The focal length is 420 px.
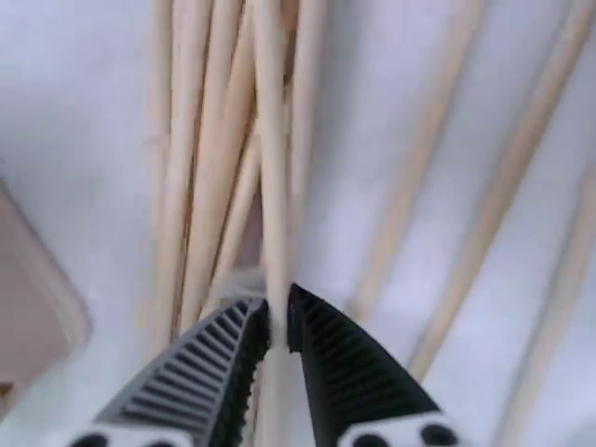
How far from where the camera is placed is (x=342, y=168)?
142mm

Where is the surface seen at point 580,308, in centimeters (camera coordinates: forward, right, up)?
(15.1, 10.4, -3.2)

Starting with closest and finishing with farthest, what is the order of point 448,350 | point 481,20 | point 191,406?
point 191,406 < point 481,20 < point 448,350

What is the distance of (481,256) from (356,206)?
1.88 inches

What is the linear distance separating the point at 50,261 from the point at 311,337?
0.11 metres

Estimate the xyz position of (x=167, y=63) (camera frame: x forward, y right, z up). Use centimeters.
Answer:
(12.8, -3.7, 4.7)

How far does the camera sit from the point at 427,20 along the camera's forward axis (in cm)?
12.4

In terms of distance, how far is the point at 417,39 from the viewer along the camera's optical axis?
126mm

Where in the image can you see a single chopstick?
(270, 185)

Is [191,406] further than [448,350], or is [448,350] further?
[448,350]

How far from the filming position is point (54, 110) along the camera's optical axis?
13.8 centimetres

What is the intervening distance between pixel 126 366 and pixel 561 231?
0.577 ft

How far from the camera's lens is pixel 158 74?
0.426 feet

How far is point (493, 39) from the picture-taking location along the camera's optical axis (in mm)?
124

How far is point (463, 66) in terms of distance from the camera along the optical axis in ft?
0.42

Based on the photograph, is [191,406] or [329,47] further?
[329,47]

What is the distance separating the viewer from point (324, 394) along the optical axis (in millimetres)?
94

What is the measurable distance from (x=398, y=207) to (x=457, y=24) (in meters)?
0.06
